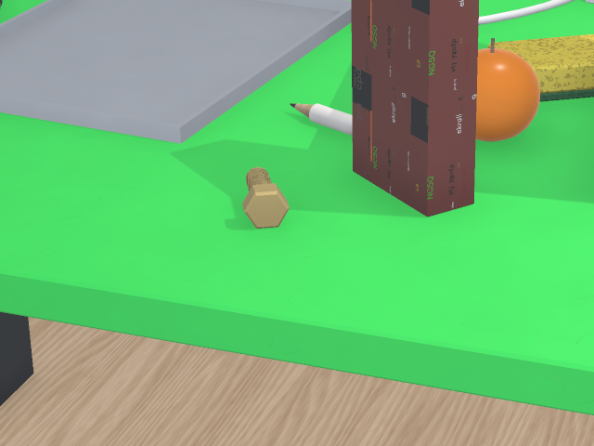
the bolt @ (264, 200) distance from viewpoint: 106.1 centimetres
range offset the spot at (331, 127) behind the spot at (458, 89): 16.0 centimetres
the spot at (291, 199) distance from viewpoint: 111.0 centimetres
